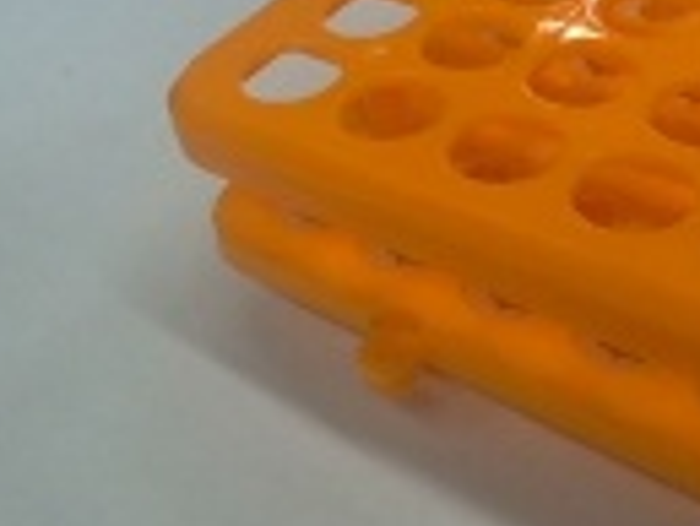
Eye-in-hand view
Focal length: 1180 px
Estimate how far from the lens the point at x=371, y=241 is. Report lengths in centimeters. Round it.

19 cm.

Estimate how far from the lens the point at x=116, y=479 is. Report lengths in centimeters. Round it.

21 cm.

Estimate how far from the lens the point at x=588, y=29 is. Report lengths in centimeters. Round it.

21 cm.

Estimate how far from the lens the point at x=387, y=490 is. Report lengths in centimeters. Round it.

20 cm.

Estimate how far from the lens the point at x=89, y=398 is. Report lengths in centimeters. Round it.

23 cm.

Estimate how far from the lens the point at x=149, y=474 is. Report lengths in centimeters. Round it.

21 cm.

